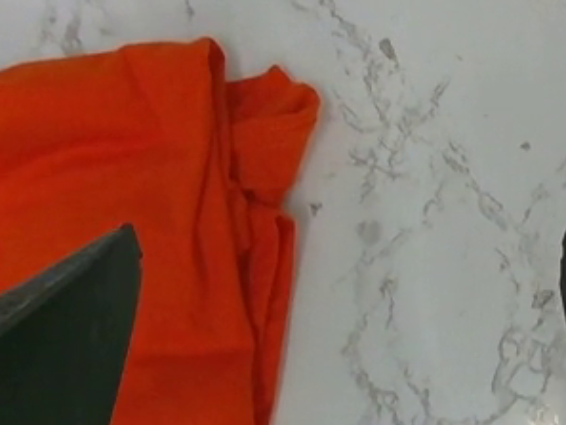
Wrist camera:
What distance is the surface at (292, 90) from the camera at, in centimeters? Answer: 40.6
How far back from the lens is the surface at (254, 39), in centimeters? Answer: 43.5
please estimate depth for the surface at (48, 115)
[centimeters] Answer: 39.4
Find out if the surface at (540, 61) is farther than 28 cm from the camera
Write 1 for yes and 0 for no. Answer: 1
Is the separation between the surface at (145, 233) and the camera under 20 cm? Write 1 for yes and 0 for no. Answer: 0
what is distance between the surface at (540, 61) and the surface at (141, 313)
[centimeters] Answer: 25.2
